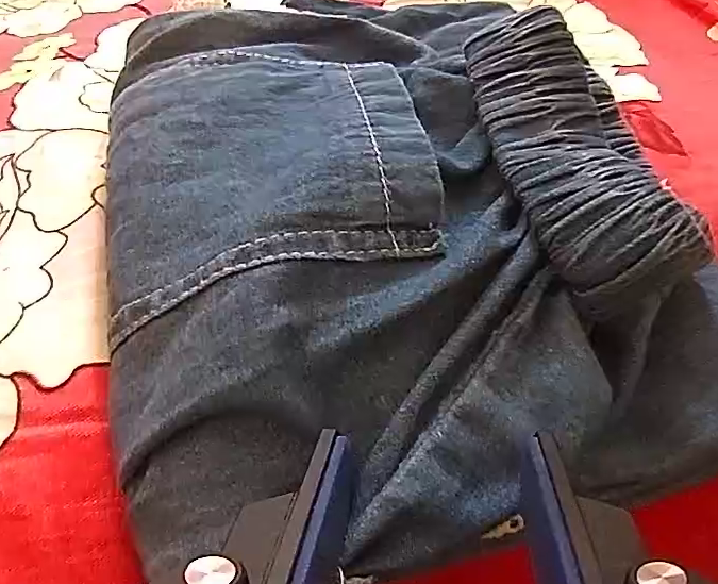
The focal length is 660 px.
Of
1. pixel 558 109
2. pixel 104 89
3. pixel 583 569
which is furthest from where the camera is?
pixel 104 89

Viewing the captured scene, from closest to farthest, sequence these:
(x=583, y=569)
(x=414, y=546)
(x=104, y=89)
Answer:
(x=583, y=569) → (x=414, y=546) → (x=104, y=89)

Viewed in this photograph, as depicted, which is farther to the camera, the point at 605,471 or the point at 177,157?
the point at 177,157

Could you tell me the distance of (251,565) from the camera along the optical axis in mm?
83

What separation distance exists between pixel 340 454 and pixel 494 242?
6.8cm

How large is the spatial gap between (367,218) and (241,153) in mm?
42

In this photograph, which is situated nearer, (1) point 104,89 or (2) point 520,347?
(2) point 520,347

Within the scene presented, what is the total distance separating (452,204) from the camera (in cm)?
15.9

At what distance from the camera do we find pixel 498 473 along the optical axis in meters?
0.132

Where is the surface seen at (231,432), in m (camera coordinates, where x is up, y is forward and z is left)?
(-0.029, 0.132, 0.027)

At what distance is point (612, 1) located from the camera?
14.91 inches

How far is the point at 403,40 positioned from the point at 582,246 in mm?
114

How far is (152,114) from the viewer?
7.13 inches

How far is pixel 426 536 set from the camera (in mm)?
128

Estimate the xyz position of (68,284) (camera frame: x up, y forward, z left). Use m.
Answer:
(0.002, 0.173, 0.082)

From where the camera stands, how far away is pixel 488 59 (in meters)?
0.179

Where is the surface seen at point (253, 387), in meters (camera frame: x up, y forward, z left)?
(-0.019, 0.132, 0.022)

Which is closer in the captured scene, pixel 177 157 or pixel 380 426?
pixel 380 426

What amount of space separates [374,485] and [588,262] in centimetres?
6.7

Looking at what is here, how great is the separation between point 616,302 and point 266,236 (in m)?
0.081

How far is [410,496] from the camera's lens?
0.416 ft

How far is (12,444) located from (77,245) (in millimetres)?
67

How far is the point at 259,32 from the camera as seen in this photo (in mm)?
213
